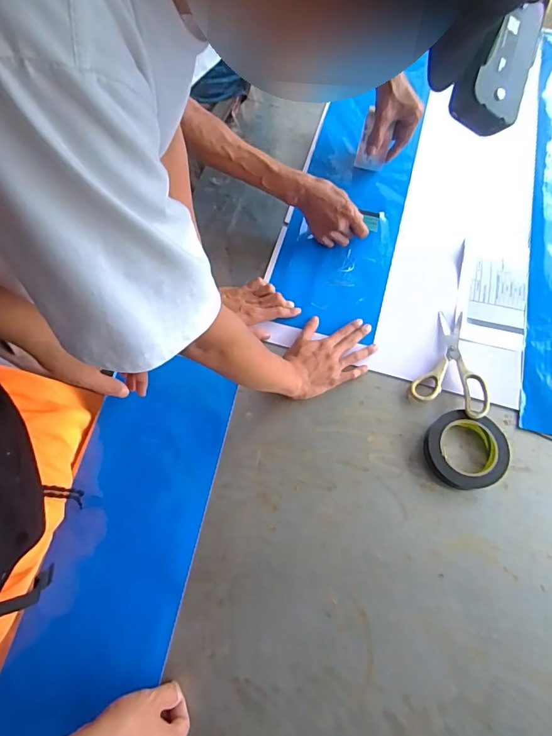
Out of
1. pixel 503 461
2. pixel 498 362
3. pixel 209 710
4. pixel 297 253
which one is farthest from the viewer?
pixel 297 253

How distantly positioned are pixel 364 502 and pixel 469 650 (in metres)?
0.214

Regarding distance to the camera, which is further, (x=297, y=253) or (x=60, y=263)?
(x=297, y=253)

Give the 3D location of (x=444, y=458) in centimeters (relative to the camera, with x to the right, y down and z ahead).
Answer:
(24.3, 13.0, 62.6)

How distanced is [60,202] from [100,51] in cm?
7.7

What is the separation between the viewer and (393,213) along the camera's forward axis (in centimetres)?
82.2

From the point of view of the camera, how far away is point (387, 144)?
0.779 metres

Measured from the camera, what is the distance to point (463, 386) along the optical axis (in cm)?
67.0

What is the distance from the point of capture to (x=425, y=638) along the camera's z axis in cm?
55.2

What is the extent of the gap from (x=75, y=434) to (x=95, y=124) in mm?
517

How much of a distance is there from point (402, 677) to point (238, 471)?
1.075ft

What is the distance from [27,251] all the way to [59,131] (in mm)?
82

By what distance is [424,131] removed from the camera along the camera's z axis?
855 mm

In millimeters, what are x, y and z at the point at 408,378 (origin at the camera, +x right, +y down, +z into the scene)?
(211, 17, 690)

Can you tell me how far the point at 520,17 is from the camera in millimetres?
324

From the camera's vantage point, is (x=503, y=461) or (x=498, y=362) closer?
(x=503, y=461)

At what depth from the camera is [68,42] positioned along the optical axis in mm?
178

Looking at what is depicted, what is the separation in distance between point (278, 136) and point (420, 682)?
37.42 inches

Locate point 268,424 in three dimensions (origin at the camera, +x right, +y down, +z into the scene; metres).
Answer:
(-0.012, 0.087, 0.667)

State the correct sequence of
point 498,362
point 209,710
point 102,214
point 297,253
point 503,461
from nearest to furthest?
1. point 102,214
2. point 209,710
3. point 503,461
4. point 498,362
5. point 297,253

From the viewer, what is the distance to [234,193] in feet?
2.727

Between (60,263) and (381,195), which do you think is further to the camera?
(381,195)

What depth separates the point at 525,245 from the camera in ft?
2.577
